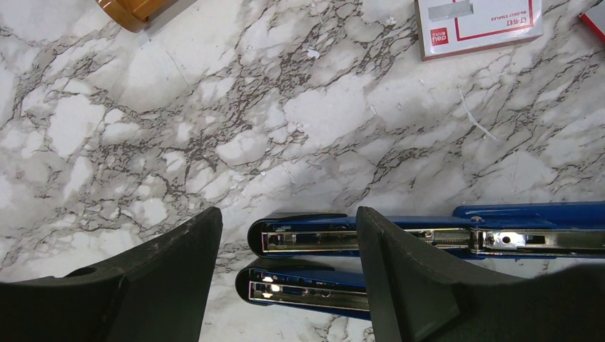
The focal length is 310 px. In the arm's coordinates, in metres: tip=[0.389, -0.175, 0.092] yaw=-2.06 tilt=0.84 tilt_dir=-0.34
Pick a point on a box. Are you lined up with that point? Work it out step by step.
Box: pixel (465, 26)
Spot straight below the gripper: (311, 196)
Error right in the image ≈ 0.098 m
Error up in the image ≈ 0.108 m
Image right, in the arm's axes = (cos(yaw), sin(yaw)) = (cos(-2.06), sin(-2.06)) = (-0.470, -0.883)
Image up, in the arm's axes = (-sin(yaw), cos(yaw)) = (0.883, -0.470)
Move = error right × image right + error up × image up = 0.098 × (-0.470, -0.883) + 0.108 × (0.883, -0.470) = (0.049, -0.137) m
New position = tip + move = (0.389, -0.175) + (0.049, -0.137) = (0.438, -0.312) m
Length of the move = √(0.049² + (-0.137)²) = 0.145 m
Lined up (within 0.02 m)? 0.145 ≥ 0.02, so no
